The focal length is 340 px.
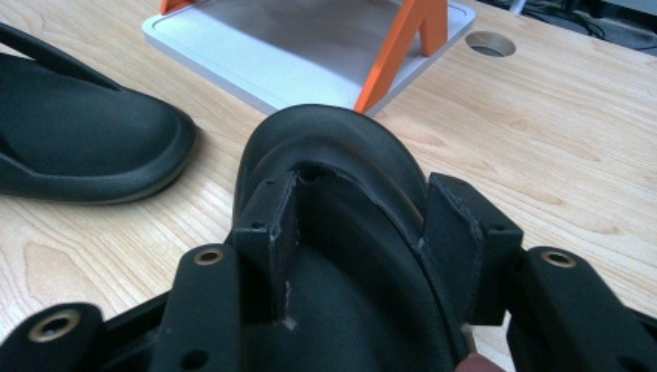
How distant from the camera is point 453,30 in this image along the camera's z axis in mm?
332

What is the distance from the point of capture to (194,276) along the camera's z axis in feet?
0.207

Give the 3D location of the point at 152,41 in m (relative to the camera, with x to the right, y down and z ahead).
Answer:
(-0.162, -0.134, 0.310)

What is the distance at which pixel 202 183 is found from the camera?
217 millimetres

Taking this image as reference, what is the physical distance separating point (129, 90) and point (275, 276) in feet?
0.701

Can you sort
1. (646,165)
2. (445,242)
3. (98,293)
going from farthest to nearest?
(646,165), (98,293), (445,242)

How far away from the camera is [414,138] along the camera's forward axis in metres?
0.249

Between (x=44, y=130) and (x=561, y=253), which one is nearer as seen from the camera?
(x=561, y=253)

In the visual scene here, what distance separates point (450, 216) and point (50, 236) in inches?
8.52

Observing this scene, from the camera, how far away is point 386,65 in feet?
0.766

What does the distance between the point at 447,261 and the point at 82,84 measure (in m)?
0.254

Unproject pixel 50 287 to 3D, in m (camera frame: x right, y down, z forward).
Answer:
(-0.143, 0.053, 0.172)

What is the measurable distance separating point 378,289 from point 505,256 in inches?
2.26

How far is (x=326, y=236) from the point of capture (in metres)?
0.148

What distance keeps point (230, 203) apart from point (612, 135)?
290mm

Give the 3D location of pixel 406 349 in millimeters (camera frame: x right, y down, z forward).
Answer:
(25, 53, 108)

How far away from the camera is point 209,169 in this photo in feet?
0.736

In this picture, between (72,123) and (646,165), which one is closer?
(72,123)

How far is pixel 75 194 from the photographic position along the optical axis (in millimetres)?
189

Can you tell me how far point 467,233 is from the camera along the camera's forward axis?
8.0cm

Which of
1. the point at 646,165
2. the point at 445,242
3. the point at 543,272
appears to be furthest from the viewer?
the point at 646,165

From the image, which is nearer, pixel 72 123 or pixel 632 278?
pixel 632 278

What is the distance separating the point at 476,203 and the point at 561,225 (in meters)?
0.164
